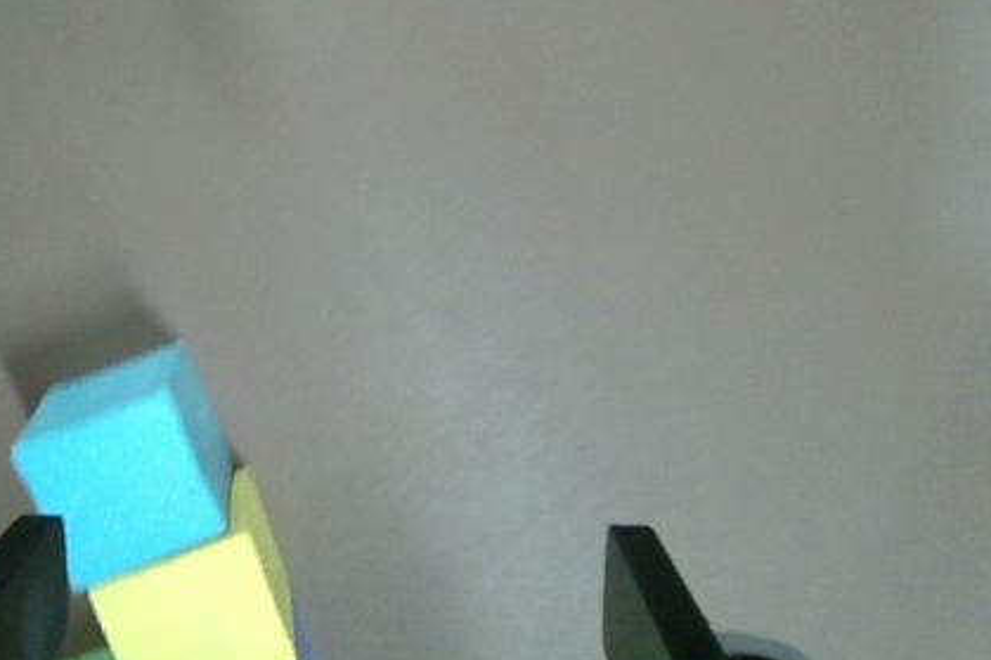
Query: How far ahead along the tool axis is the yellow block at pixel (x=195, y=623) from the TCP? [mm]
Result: 157 millimeters in the pointing direction.
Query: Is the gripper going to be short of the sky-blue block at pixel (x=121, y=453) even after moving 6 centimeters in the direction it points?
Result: Yes.
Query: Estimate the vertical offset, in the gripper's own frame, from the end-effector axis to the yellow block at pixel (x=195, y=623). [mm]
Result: Go 96 millimeters down.
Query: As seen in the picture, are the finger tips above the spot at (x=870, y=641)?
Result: Yes.
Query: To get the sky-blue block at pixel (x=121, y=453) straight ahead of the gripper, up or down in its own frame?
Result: You'd move down.
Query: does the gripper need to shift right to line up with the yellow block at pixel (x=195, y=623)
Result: No.
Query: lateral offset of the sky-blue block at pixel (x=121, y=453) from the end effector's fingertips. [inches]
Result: Something like 3.3 inches to the left.
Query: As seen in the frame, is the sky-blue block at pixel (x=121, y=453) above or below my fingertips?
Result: The sky-blue block at pixel (x=121, y=453) appears above the fingertips in the frame.
